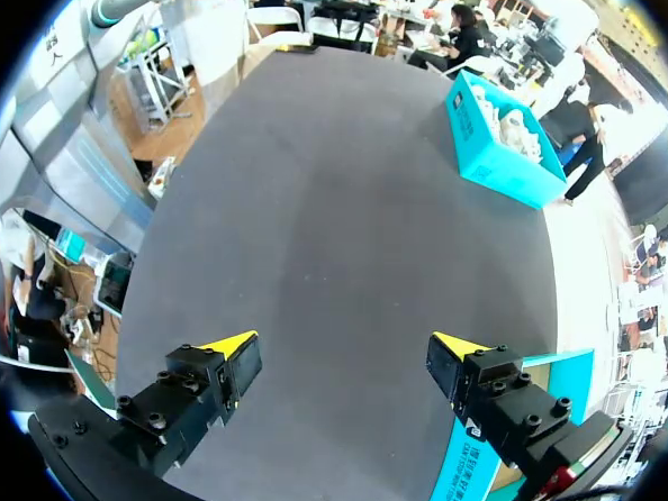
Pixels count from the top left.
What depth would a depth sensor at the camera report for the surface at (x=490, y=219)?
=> roughly 18.0 in
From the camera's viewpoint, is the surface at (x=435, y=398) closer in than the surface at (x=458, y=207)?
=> yes
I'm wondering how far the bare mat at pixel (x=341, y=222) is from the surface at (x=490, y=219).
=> roughly 13.8 in
